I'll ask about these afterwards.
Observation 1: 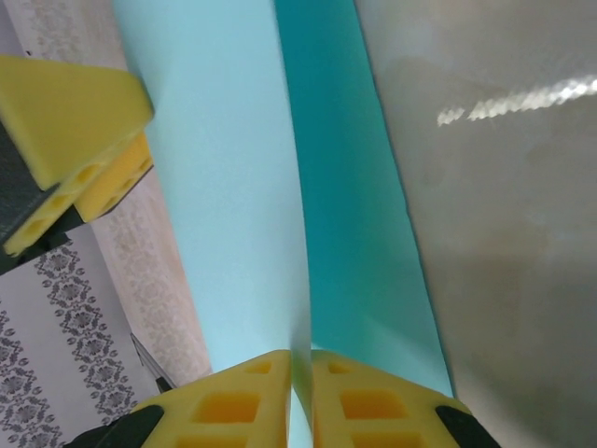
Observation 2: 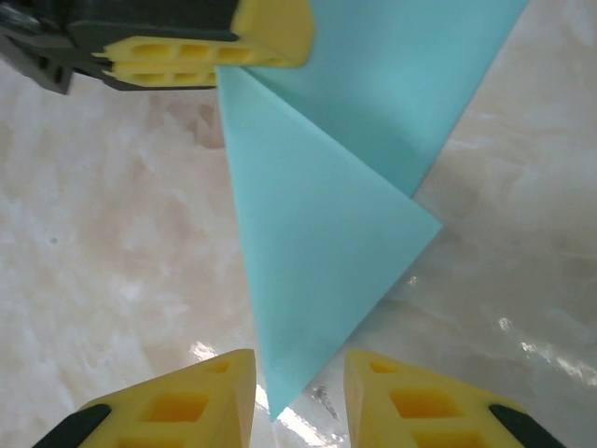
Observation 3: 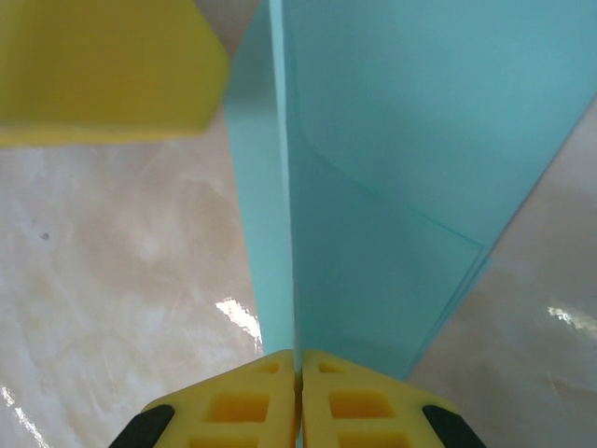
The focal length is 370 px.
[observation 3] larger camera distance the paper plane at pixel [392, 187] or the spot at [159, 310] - the spot at [159, 310]
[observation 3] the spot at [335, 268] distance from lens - 0.106 m
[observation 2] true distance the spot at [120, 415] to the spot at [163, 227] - 0.132 m
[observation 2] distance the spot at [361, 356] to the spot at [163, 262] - 0.126 m
